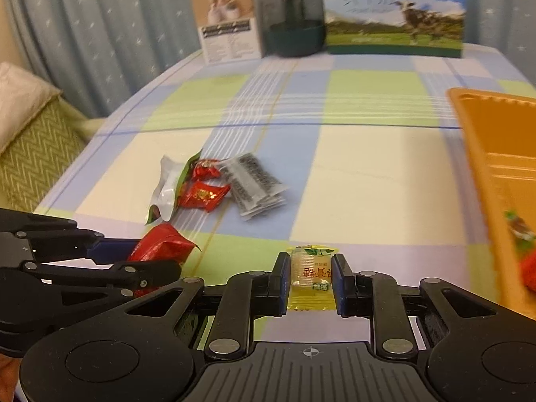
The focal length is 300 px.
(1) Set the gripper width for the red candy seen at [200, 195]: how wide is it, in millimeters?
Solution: 24 mm
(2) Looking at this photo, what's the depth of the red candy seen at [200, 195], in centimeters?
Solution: 26.9 cm
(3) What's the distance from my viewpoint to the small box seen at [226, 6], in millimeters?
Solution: 506 mm
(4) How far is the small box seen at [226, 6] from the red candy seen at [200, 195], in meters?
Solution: 0.454 m
